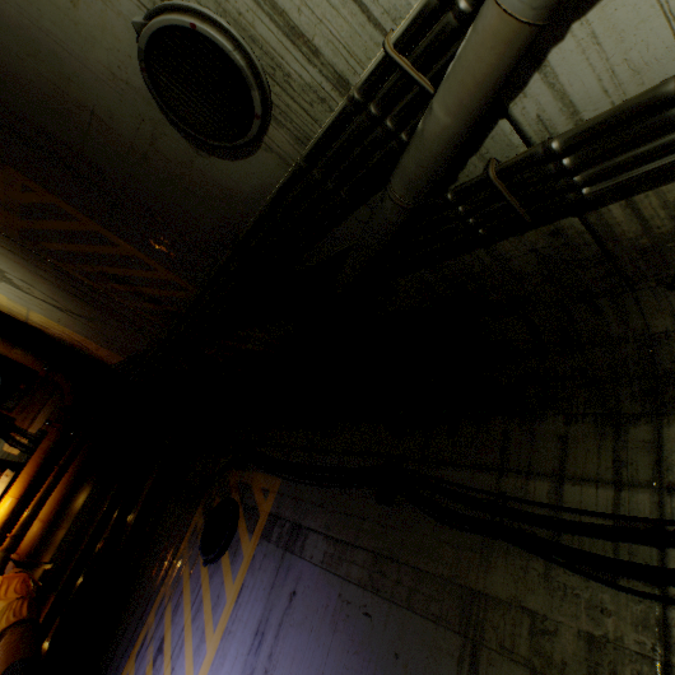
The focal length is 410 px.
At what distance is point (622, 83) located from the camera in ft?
5.74

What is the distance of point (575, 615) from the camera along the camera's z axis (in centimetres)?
244

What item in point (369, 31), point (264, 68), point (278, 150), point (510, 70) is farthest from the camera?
point (278, 150)

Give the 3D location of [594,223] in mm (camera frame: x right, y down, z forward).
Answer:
(1478, -668, 2391)

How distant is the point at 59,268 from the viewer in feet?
19.3

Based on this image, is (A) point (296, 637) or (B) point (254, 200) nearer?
(B) point (254, 200)

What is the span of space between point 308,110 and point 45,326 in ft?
33.0

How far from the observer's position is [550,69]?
5.85 feet

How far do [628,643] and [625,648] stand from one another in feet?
0.09

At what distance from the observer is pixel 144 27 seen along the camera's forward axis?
7.02ft

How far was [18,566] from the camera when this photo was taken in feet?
29.2

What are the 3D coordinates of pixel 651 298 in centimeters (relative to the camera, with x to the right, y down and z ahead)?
(204, -26, 272)

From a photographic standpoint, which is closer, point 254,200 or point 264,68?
point 264,68

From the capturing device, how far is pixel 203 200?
11.1 feet

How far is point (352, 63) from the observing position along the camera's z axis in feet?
6.61

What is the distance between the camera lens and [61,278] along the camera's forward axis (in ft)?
20.4

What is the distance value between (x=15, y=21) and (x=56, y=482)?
9.73 m

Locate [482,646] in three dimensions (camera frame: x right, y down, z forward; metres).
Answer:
(0.91, 1.95, 2.70)

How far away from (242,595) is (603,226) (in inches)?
194

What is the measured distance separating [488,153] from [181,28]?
1.77 m

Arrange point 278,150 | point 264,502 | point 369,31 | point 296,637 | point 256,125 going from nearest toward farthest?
point 369,31 < point 256,125 < point 278,150 < point 296,637 < point 264,502

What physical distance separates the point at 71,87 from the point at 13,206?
2752 mm

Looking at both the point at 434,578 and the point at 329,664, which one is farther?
the point at 329,664
